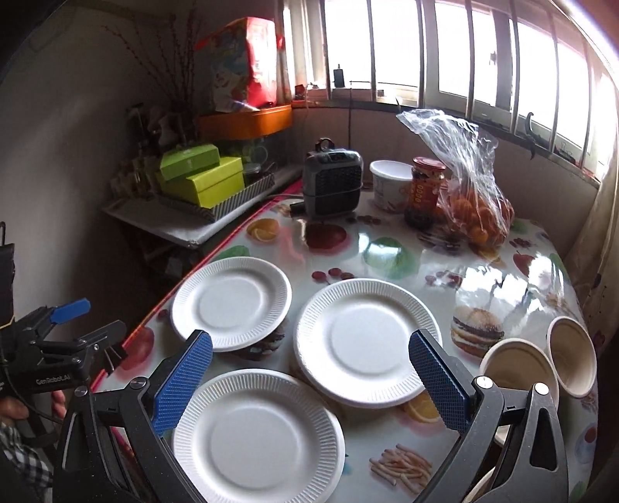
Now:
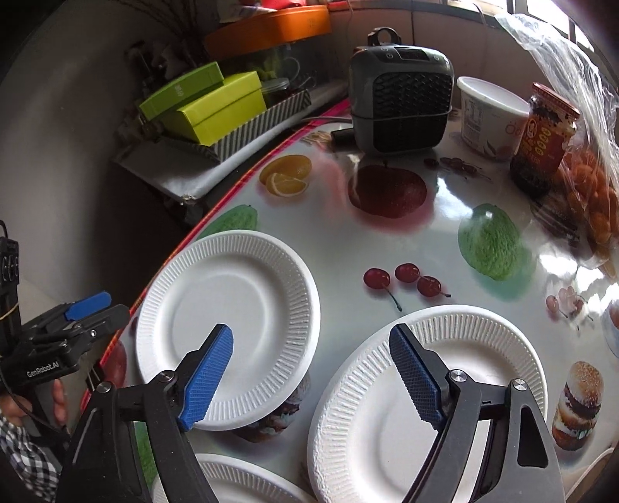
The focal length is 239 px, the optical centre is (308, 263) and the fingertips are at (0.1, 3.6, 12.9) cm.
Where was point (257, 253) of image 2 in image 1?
[253, 267]
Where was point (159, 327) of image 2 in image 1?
[190, 308]
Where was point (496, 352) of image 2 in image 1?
[392, 300]
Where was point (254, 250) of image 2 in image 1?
[251, 265]
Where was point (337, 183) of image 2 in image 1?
[294, 234]
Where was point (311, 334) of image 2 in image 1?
[286, 301]
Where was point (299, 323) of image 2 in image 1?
[281, 297]
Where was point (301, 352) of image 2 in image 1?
[281, 309]
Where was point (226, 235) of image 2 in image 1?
[232, 259]
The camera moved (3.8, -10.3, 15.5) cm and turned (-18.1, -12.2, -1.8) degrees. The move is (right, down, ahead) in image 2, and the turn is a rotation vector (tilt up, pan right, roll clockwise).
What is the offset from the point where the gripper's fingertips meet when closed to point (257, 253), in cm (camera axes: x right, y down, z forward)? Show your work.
Same point in image 1: (253, 267)
Lens distortion: small
Corrected for the turn = (253, 267) rotated by (18.1, 12.2, 1.8) degrees = (305, 189)
Parallax in y = 189 − 253 = -64 px
Pixels from centre = 189 − 263 = -74 px
Depth = (focal length × move down − pixels from centre × move ahead) ÷ parallax = (239 × (-10.3) − (-74) × 15.5) ÷ (-64) = (-2461.7 − (-1147)) ÷ (-64) = -1314.7 ÷ (-64) = 20.5 cm
Right of the camera = (x − centre x) × depth ÷ focal length = (257 − 308) × 20.5 ÷ 239 = -4.4 cm
Down from the camera = (y − centre y) × depth ÷ focal length = (253 − 263) × 20.5 ÷ 239 = -0.9 cm
From the fingertips = (right, down, depth) − fingertips = (-4.4, -0.9, 20.5) − (0.1, 3.6, 12.9) = (-4.5, -4.5, 7.6) cm
Is that point where the fingertips would close? no
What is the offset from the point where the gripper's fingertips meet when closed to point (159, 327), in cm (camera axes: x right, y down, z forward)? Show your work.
Same point in image 1: (190, 308)
Lens distortion: large, but it has little effect on this depth
Corrected for the turn = (190, 308) rotated by (18.1, 12.2, 1.8) degrees = (249, 228)
Parallax in y = 228 − 327 = -99 px
Pixels from centre = 228 − 263 = -35 px
Depth = (focal length × move down − pixels from centre × move ahead) ÷ parallax = (239 × (-10.3) − (-35) × 15.5) ÷ (-99) = (-2461.7 − (-542.5)) ÷ (-99) = -1919.2 ÷ (-99) = 19.4 cm
Right of the camera ≈ -14.6 cm
Down from the camera ≈ 6.3 cm
From the fingertips = (right, down, depth) − fingertips = (-14.6, 6.3, 19.4) − (0.1, 3.6, 12.9) = (-14.7, 2.7, 6.5) cm
Is that point where the fingertips would close? no
